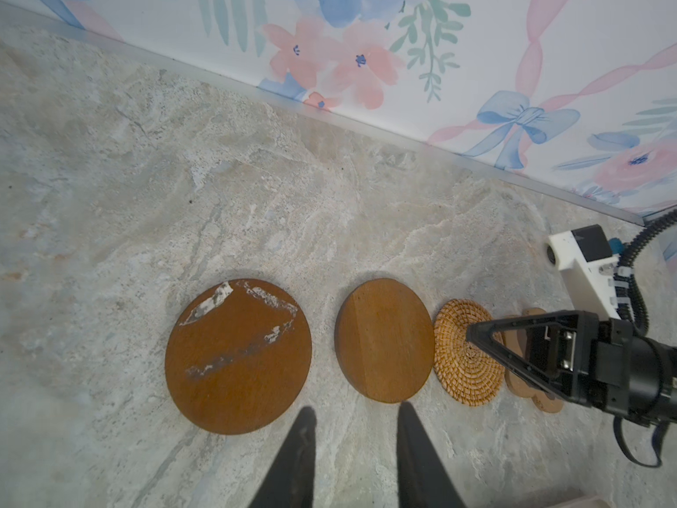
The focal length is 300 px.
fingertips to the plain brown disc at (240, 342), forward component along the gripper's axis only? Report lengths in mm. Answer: 119 mm
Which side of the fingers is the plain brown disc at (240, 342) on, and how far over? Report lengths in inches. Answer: 3.4 in to the left
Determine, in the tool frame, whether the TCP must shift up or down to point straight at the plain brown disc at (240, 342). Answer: down
